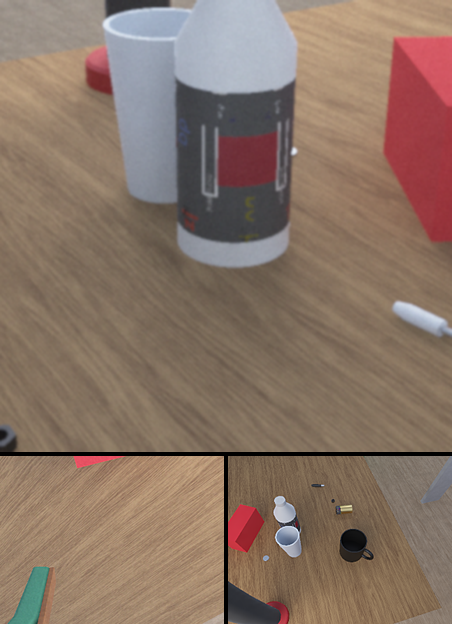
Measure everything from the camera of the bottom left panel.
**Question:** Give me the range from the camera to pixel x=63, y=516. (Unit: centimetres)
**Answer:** 47.1 cm

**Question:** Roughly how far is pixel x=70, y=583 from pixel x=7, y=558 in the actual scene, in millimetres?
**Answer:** 133 mm

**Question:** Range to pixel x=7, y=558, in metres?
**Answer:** 0.519 m

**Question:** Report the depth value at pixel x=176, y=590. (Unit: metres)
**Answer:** 0.587 m

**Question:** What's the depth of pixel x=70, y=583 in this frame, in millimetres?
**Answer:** 563 mm

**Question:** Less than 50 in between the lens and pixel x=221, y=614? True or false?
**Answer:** false

